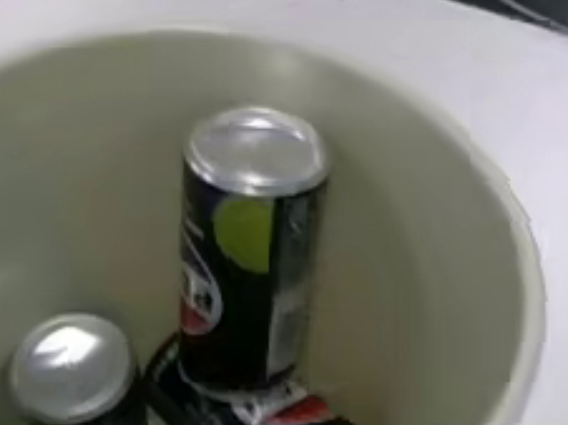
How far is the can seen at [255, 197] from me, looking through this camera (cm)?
The camera is 32.2 centimetres from the can seen at [255, 197].
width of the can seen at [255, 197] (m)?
0.047 metres wide.
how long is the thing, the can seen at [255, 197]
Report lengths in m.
It's about 0.107 metres long.
